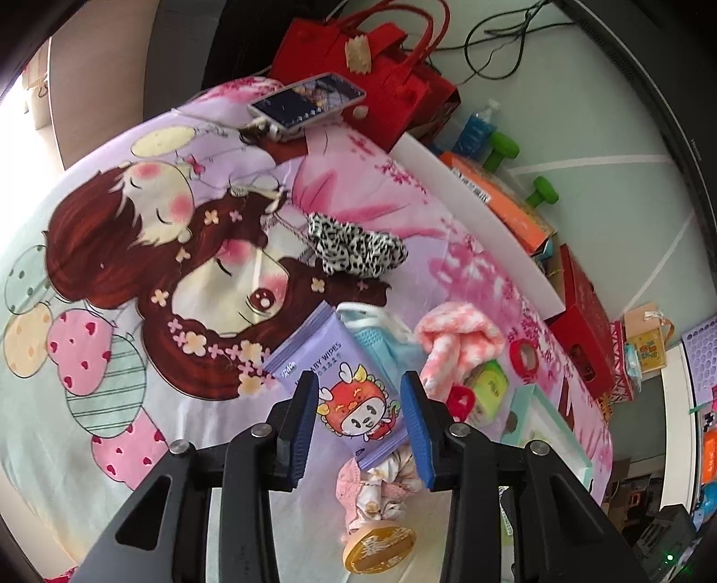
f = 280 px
Between point (291, 515) and point (400, 306), what's closest to the camera?

Pretty sure it's point (291, 515).

Compared with point (218, 358), is point (417, 181) closer to the camera?

No.

closer to camera: point (220, 205) or point (178, 322)?

Closer: point (178, 322)

What's the camera's distance to point (340, 182)?

28.5 cm, roughly.

Give me the direct distance from point (417, 181) to point (291, 515).

~41.8 cm

